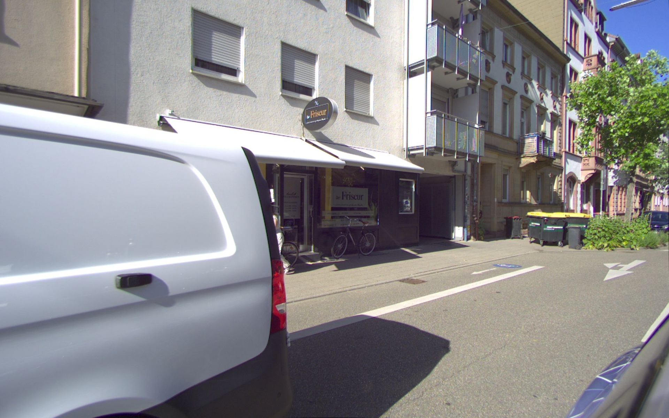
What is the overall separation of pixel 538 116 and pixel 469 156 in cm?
1091

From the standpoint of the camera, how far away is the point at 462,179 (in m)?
14.9

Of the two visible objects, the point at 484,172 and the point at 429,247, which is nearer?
the point at 429,247

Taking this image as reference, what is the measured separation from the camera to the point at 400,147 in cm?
1200

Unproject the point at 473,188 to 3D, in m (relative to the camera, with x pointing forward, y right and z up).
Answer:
(15.21, 6.30, 0.68)

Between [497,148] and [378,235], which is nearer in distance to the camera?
[378,235]

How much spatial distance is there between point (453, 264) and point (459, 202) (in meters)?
6.21

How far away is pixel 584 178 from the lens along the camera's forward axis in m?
25.8

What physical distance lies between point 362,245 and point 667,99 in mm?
13093

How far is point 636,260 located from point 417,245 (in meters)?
6.26

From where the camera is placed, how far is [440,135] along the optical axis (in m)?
11.2

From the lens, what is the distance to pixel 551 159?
19.1 m

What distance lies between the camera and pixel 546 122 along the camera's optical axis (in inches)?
821

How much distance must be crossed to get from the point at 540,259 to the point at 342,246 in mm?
6038

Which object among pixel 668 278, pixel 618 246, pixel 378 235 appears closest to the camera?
pixel 668 278

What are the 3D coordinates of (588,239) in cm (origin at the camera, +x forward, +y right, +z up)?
(1396, 1043, -135)

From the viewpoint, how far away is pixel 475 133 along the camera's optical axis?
13.1m

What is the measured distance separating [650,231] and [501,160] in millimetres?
6361

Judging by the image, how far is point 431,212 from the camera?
52.5ft

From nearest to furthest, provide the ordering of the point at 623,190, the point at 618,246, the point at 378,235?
the point at 378,235 → the point at 618,246 → the point at 623,190

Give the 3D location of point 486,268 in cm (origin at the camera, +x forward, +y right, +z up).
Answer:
(907, 411, -159)

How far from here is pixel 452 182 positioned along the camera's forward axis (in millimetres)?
15114
